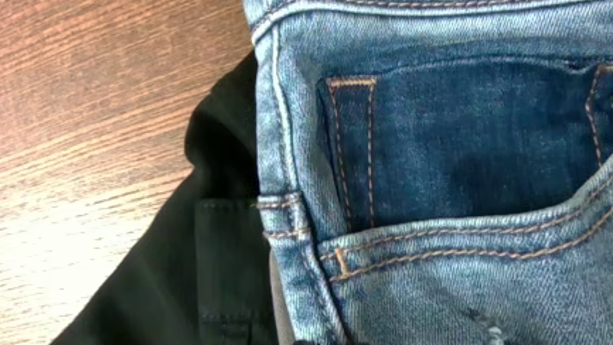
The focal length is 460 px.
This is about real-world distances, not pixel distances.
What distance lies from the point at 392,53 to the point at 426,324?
6.5cm

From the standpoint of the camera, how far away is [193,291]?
14.9 centimetres

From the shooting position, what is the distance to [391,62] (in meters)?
0.12

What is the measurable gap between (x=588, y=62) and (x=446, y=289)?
6.2 centimetres

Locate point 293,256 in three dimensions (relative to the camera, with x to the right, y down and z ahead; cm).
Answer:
(-0.3, 2.0, 10.8)

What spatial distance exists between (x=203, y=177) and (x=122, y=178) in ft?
0.15

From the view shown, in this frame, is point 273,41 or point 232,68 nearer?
point 273,41

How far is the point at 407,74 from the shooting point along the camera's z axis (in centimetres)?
11.5

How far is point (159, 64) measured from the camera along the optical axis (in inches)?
6.80

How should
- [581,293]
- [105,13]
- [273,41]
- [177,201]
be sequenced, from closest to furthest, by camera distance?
[581,293] < [273,41] < [177,201] < [105,13]

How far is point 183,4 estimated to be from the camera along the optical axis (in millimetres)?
172

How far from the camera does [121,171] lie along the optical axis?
0.17 meters

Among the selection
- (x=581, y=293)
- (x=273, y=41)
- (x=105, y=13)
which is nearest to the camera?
(x=581, y=293)

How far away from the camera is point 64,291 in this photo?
0.18 meters

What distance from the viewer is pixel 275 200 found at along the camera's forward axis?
112 millimetres

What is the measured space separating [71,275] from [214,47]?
0.10 meters

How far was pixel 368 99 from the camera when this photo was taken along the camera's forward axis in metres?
0.12

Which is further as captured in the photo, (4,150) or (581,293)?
(4,150)

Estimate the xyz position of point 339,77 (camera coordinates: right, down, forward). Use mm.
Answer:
(8, -24, 117)

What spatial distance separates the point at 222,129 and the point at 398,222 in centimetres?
6.6

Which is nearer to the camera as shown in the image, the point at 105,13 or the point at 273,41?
the point at 273,41

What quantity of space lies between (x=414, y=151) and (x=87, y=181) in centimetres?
12.7

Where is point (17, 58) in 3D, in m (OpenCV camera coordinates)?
(-0.115, -0.045, 0.192)
